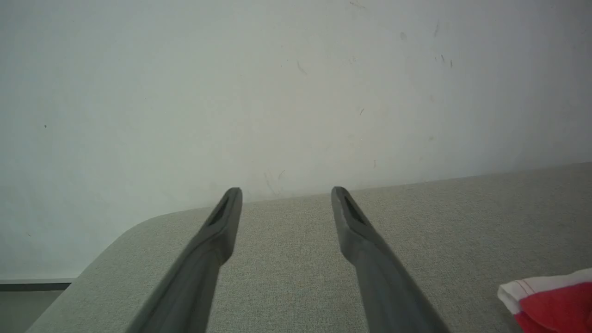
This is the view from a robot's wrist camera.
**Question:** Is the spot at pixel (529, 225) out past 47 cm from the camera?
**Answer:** no

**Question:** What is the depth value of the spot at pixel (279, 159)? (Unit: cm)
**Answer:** 54.7

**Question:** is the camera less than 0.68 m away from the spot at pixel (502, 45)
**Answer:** yes

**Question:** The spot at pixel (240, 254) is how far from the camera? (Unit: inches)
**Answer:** 11.9

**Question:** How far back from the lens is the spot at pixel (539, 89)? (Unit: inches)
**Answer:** 17.9

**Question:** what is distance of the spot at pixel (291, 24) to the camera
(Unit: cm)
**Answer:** 42.7

